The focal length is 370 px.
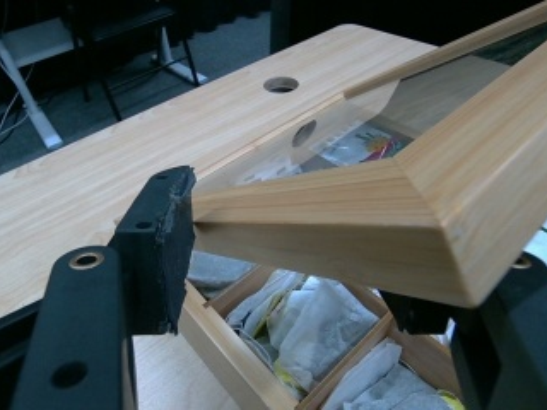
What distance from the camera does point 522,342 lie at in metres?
0.057

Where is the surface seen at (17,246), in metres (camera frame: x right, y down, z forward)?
(-0.233, 0.038, 0.320)

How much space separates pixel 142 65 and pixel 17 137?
825 millimetres

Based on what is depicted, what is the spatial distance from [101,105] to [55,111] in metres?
0.229

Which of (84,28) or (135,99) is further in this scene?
(135,99)

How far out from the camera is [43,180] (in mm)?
387

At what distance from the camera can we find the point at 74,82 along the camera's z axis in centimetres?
194.1

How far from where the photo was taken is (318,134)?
0.311 m

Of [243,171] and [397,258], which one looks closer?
[397,258]

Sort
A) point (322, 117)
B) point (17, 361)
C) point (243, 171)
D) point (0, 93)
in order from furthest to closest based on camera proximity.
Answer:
point (0, 93) → point (322, 117) → point (243, 171) → point (17, 361)

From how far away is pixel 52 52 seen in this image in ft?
5.290

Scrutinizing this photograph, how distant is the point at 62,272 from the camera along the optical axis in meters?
0.069

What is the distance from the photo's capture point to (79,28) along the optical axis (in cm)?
142.9

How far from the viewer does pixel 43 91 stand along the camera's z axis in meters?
1.834

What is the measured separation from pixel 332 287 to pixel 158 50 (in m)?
2.166

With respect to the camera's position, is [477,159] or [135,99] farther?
[135,99]

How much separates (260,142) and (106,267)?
0.763 ft

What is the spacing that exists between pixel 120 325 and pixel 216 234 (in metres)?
0.055

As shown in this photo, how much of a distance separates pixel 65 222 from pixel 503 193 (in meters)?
0.365

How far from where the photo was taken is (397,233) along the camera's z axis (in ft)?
0.204

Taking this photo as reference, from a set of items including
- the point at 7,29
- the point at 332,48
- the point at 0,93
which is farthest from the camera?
the point at 0,93

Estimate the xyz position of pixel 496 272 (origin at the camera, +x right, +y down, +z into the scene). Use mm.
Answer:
(37, 11, 63)

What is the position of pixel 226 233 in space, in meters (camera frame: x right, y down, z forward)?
(-0.013, 0.008, 0.104)
